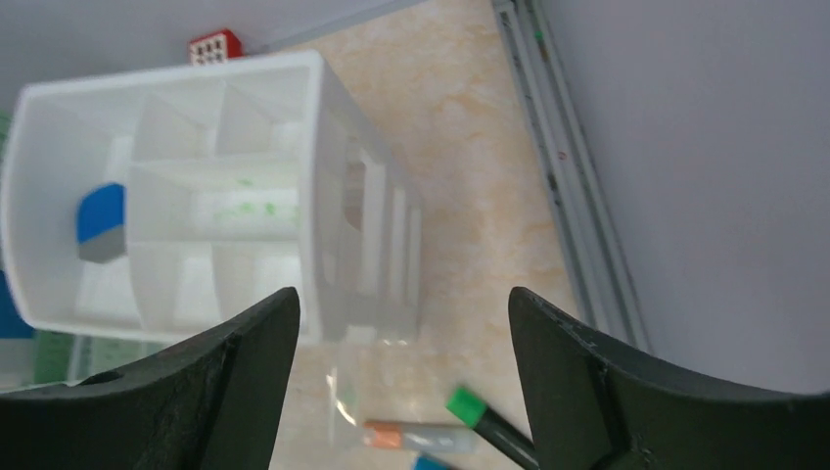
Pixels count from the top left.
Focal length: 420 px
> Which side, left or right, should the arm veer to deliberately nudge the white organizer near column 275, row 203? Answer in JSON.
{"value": "left"}
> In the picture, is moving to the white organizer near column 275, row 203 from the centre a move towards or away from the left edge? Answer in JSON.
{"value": "towards"}
